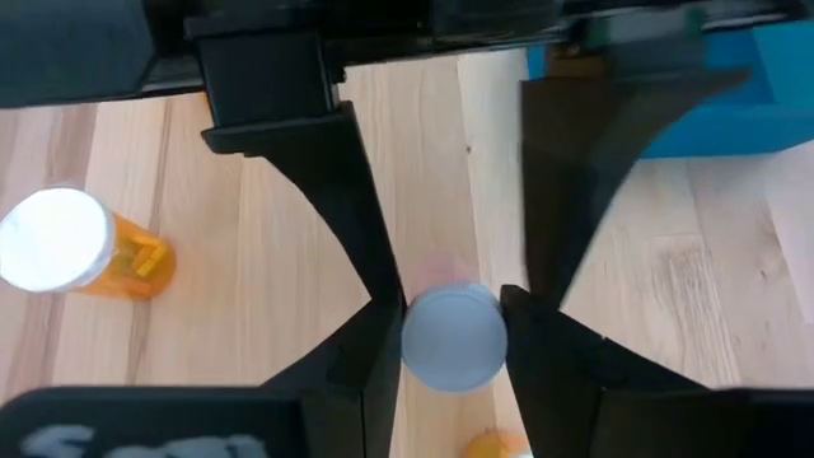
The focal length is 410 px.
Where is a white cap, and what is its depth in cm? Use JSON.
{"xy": [57, 229], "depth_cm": 17.2}
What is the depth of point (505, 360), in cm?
9.7
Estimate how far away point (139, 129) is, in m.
0.259
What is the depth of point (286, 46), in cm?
7.7
